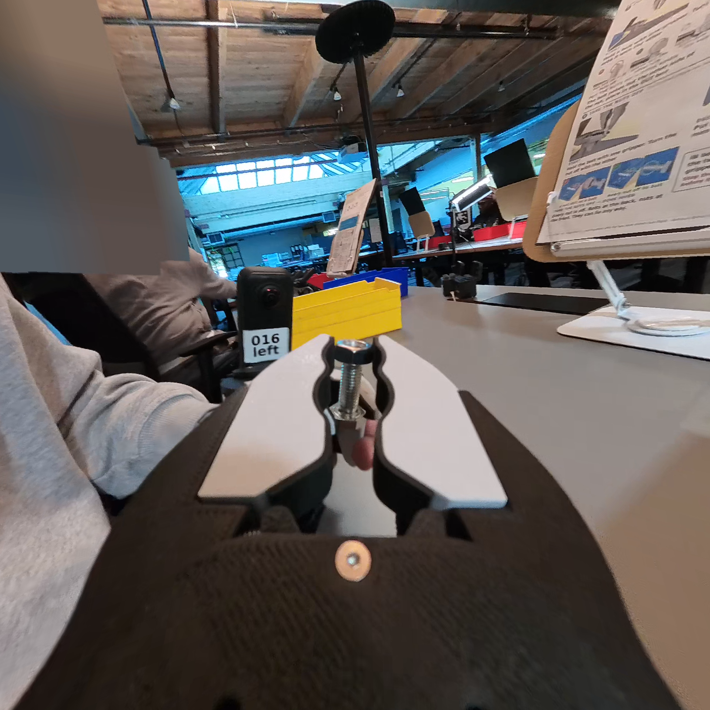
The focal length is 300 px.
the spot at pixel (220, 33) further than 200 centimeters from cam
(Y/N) Y
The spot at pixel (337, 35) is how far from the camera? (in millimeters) 1474 millimeters
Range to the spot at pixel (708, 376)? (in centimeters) 31.4 centimeters
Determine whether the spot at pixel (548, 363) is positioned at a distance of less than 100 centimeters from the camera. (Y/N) Y
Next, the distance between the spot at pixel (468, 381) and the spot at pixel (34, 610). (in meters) 0.440 meters
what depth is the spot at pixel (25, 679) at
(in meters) 0.167 meters
